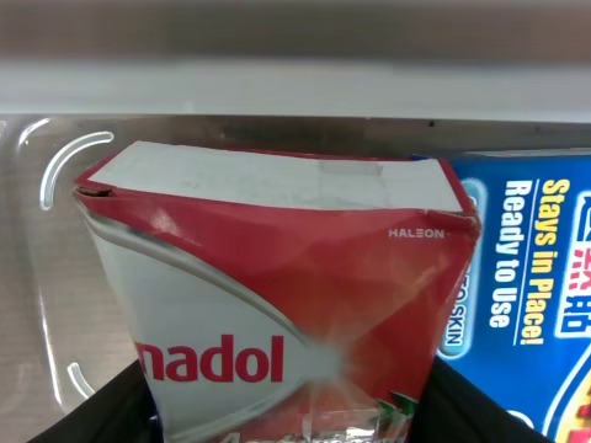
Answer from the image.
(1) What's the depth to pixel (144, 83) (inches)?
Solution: 4.3 inches
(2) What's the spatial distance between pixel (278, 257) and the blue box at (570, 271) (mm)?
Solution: 75 millimeters
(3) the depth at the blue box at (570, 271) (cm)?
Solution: 9.7 centimeters
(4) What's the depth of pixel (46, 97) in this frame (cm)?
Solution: 10.9 centimeters
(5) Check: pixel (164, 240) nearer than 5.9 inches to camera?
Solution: yes
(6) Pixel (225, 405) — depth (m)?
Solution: 0.071 meters
